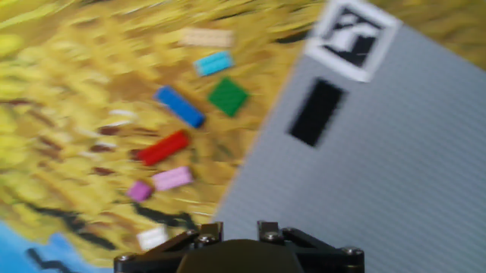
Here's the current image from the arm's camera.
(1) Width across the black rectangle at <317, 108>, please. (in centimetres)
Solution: roughly 2.9 cm
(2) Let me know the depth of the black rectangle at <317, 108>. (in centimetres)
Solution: Roughly 33.9 cm.
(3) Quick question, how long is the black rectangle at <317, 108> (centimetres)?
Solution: I'd say 6.2 cm.
